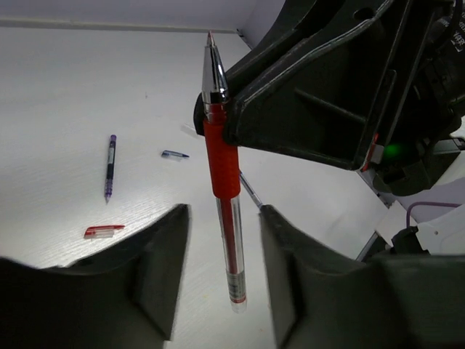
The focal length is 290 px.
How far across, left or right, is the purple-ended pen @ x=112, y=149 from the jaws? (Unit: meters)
left: 0.184 m
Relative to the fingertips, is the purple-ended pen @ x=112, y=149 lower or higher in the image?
higher
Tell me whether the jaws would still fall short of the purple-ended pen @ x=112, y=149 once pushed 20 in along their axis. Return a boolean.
false
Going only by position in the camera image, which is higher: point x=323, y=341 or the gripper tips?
the gripper tips
